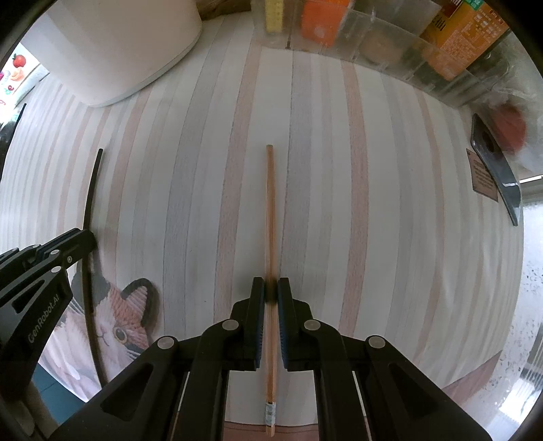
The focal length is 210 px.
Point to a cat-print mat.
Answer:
(118, 325)

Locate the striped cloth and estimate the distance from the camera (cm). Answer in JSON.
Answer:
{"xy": [390, 203], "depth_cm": 13.4}

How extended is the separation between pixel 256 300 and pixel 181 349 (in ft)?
0.140

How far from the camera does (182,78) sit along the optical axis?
0.130 m

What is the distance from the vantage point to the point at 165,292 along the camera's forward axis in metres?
0.123

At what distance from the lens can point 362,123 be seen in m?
0.136

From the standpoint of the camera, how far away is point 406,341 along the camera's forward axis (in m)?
0.129

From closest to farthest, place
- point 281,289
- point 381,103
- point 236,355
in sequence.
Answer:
1. point 236,355
2. point 281,289
3. point 381,103

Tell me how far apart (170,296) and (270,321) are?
0.068 metres

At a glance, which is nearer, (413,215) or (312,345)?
(312,345)

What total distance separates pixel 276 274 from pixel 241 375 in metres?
0.082

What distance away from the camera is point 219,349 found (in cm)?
6.1

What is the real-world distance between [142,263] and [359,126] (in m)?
0.186

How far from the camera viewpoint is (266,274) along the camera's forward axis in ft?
0.411

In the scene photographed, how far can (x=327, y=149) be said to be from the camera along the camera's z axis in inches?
5.26

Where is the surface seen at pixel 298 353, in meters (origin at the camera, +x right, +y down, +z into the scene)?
(0.009, 0.044, 0.066)

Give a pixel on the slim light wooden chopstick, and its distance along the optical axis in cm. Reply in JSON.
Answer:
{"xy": [270, 210], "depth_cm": 12.7}

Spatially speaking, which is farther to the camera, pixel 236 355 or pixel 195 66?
pixel 195 66

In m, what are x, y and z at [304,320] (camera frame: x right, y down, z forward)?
(0.013, 0.039, 0.084)

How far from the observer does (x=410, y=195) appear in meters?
0.136
